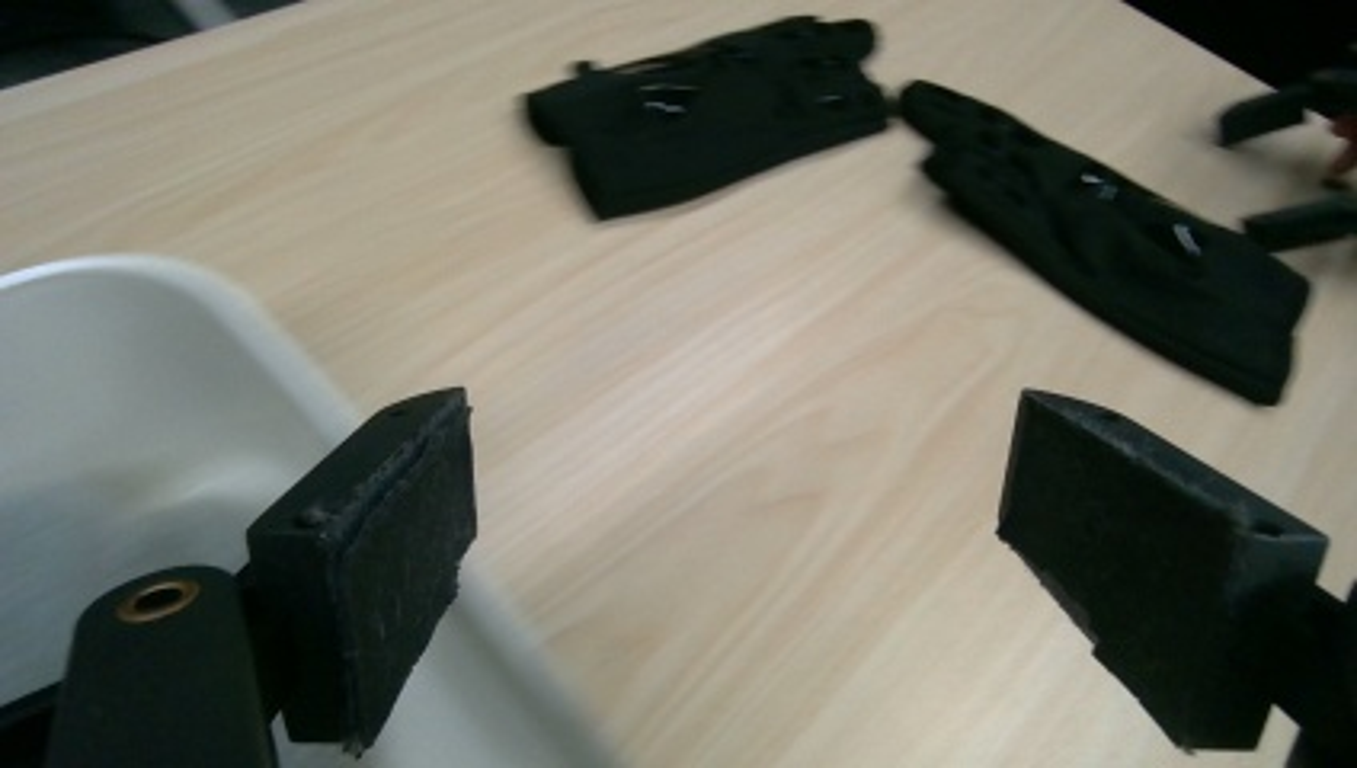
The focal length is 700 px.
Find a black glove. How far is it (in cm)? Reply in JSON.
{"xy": [1169, 276], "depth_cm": 32.3}
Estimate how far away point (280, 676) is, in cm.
6.4
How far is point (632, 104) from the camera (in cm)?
33.2
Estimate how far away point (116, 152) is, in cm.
29.2
